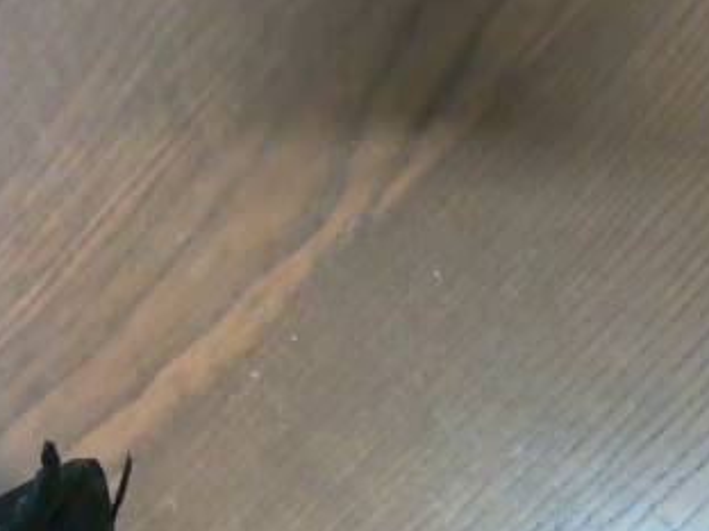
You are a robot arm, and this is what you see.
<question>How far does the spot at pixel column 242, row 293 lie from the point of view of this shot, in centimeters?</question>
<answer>29.7 centimeters.</answer>
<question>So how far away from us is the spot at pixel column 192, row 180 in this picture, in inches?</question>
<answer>12.1 inches.</answer>
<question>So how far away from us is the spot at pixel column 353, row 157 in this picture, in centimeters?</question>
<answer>28.3 centimeters.</answer>
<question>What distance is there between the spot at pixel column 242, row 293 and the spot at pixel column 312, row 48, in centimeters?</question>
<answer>9.9 centimeters.</answer>
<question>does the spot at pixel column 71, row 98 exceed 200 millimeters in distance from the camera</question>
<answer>Yep.</answer>
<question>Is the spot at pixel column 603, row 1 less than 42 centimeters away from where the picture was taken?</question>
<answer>Yep.</answer>
